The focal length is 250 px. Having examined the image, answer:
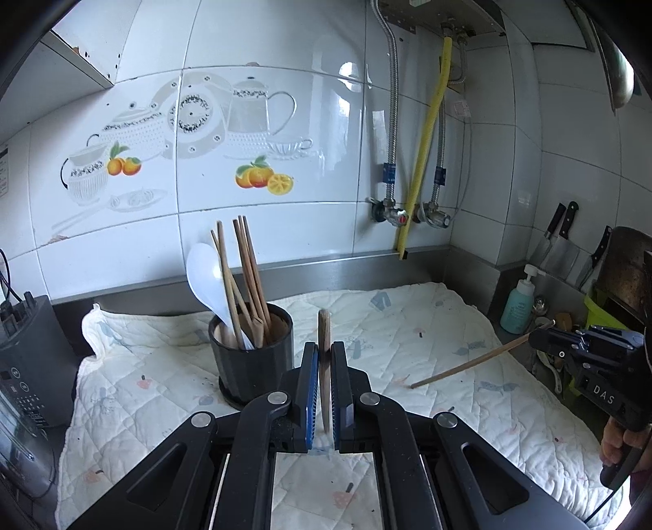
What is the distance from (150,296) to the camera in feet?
1.150

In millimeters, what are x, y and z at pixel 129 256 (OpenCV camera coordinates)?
(-336, -47, 329)

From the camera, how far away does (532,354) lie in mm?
399

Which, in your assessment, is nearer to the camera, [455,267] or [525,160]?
[525,160]

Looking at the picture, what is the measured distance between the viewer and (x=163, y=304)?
0.365 metres

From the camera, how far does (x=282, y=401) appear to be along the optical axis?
7.7 centimetres

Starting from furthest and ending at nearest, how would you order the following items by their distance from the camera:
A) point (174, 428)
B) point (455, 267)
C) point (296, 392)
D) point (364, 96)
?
point (455, 267)
point (364, 96)
point (174, 428)
point (296, 392)

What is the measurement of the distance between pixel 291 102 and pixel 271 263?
295 millimetres

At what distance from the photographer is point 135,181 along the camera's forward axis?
0.286 metres

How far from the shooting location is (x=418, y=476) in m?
0.045

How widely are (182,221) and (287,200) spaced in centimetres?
18.5

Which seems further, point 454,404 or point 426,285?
point 426,285

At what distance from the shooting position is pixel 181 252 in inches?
14.74

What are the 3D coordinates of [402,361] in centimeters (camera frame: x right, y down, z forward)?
(12.7, 13.0, 39.4)

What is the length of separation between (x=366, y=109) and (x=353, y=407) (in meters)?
0.504

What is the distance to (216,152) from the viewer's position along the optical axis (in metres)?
0.332

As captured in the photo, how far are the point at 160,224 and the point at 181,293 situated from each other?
0.401ft

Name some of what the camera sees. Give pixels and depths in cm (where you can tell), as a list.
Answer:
- white spoon [208,277]: 29.2 cm
- yellow hose [424,155]: 43.7 cm
- wooden chopstick [324,343]: 12.3 cm
- black utensil holder [250,359]: 25.3 cm
- dark appliance [28,359]
- quilted cloth [407,322]: 49.1 cm
